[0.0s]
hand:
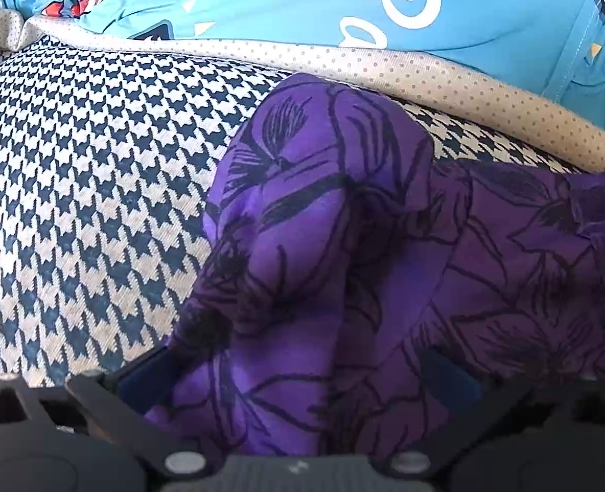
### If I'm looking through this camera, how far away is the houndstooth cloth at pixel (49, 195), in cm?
~22.8 cm

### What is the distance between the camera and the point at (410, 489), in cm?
~5.1 cm

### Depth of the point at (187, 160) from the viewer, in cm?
~24.1 cm

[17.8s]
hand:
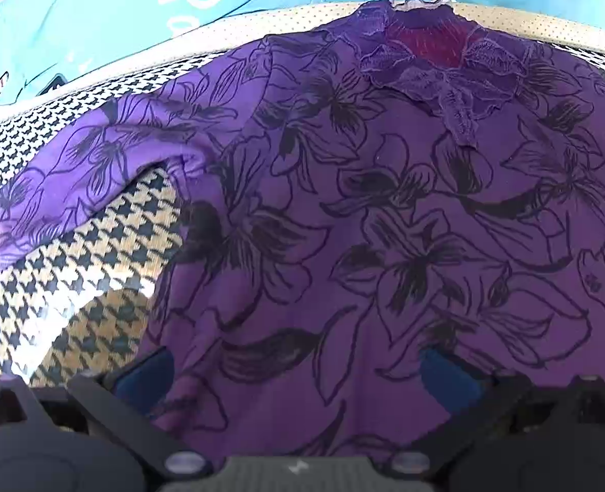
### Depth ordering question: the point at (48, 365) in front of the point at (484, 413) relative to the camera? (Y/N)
N

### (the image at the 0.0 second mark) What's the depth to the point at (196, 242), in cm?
~20.7 cm

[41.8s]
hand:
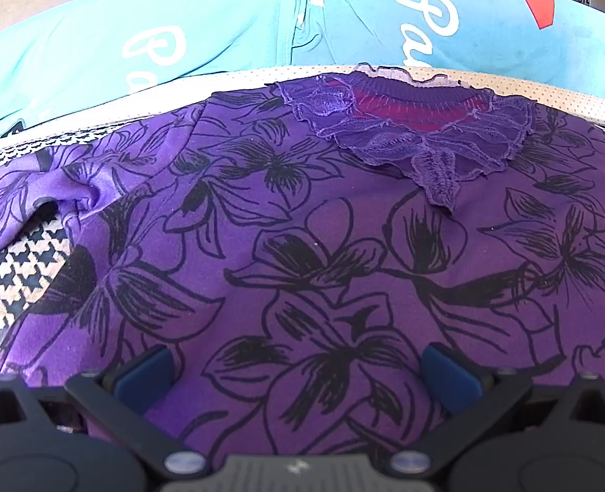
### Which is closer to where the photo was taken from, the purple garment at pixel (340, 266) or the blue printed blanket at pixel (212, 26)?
The purple garment

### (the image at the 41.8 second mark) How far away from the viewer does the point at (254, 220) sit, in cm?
~22.0 cm

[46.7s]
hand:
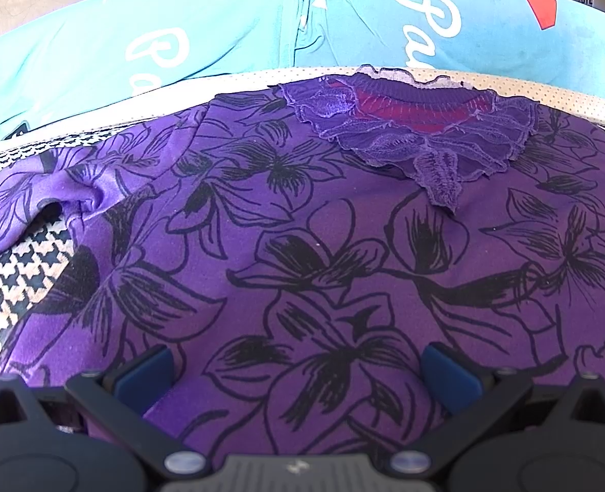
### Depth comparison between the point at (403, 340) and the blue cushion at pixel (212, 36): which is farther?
The blue cushion at pixel (212, 36)

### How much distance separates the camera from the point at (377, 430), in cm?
~11.8 cm

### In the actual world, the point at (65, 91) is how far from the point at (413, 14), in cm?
~44.1 cm

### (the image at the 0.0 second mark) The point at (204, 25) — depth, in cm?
~29.5 cm

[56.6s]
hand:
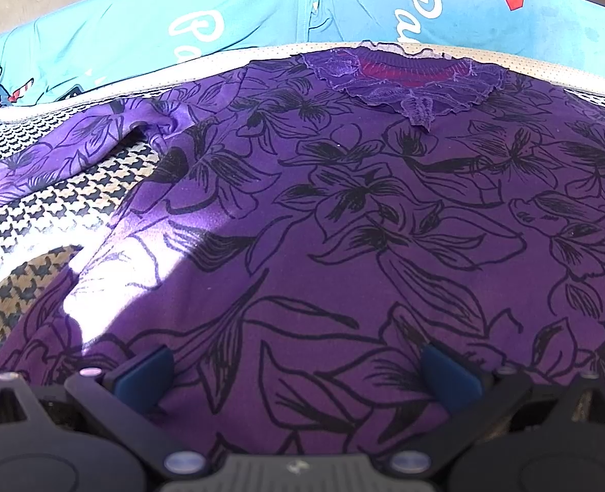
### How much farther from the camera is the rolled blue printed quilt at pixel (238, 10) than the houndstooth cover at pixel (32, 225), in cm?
~21.8 cm

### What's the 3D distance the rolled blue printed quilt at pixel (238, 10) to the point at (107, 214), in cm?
~38.6 cm

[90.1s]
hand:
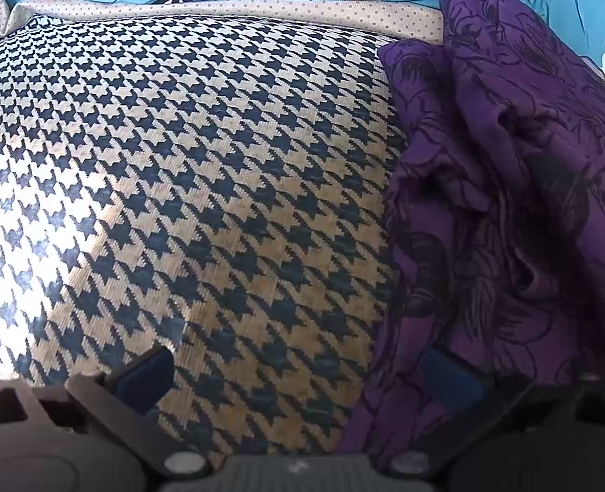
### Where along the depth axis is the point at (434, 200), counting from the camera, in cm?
~21.0 cm

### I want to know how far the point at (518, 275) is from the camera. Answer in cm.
~19.0 cm

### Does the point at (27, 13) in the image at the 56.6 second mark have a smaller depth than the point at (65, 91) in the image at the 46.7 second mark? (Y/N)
N

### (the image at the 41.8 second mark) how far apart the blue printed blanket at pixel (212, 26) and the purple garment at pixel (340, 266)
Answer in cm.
~35.2 cm

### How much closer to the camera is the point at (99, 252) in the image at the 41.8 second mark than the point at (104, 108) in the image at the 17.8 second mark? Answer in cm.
13.0 cm

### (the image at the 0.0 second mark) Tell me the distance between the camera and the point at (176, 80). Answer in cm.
~29.3 cm

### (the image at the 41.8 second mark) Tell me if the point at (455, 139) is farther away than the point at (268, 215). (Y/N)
Y

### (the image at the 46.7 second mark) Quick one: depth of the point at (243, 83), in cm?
~38.9 cm

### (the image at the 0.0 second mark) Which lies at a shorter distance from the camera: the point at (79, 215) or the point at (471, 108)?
The point at (79, 215)

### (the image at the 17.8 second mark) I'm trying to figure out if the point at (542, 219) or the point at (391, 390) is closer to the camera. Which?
The point at (391, 390)

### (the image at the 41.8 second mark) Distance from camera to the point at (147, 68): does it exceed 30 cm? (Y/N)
Y

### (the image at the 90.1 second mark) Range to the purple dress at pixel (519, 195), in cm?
~19.8 cm

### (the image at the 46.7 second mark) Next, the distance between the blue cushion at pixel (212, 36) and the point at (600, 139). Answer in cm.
~43.7 cm

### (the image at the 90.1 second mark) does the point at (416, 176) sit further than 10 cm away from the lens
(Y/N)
Y

